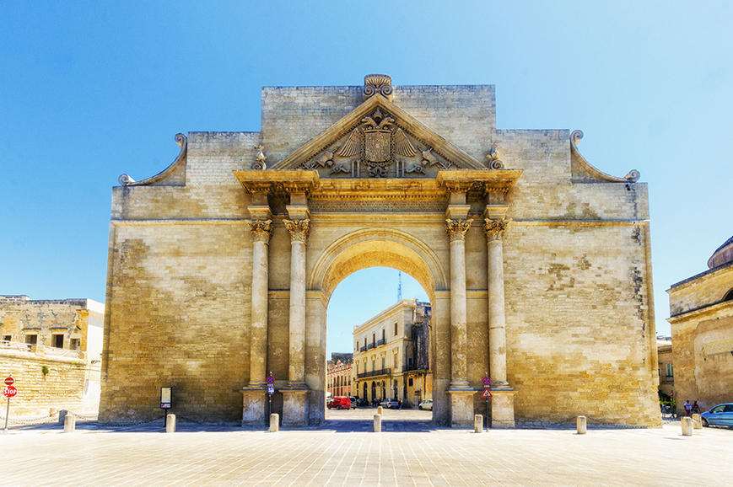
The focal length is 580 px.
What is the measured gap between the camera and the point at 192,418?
20.6 m

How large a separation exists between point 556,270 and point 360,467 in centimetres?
1349

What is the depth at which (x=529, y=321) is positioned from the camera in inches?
831

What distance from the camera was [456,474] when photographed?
9680 mm

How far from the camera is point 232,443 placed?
14750 millimetres

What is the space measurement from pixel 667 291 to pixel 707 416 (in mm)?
10523

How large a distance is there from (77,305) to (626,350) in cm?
3355

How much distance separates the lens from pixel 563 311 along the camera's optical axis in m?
21.2

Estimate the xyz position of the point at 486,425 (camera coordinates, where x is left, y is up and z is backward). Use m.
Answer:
(-4.04, -6.13, -19.64)

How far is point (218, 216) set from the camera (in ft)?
72.4

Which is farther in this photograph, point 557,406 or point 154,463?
point 557,406

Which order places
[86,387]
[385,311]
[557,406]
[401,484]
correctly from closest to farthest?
[401,484]
[557,406]
[86,387]
[385,311]

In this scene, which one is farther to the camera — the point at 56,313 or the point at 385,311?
the point at 385,311

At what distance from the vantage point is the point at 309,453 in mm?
12539

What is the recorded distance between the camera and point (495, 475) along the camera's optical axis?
9609mm

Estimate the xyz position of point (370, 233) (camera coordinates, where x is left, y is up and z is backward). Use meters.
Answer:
(-0.16, 0.36, -21.84)

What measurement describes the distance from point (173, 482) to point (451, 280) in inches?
540

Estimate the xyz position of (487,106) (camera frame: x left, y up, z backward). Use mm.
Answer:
(-4759, 5371, -22812)

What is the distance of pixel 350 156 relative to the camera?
22016mm

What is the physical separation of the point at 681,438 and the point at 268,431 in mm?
12513

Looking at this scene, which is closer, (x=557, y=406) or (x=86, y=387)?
(x=557, y=406)

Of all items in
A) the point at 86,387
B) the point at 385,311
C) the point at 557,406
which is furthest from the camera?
the point at 385,311

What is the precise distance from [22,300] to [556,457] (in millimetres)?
37810
